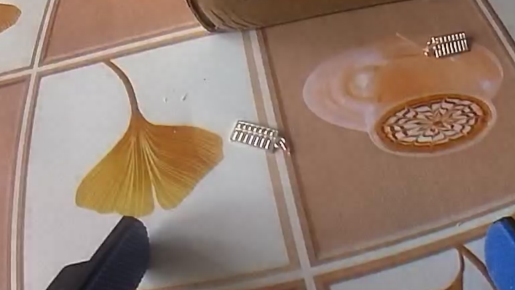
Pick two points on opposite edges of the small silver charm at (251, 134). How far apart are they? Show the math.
Real size ≈ 1.8 cm
Edge pixels: (233, 129), (286, 144)
Size in the image = √((286 - 233)² + (144 - 129)²) = 55 px
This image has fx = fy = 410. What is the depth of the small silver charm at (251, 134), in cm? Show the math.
Distance from the camera = focal length × real size / size in the image = 410 × 1.8 / 55 = 13.4 cm
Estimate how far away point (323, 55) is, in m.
0.148
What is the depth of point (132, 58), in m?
0.149
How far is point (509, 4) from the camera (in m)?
0.163
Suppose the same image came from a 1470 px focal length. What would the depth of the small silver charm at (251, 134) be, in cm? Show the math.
Distance from the camera = focal length × real size / size in the image = 1470 × 1.8 / 55 = 48.1 cm
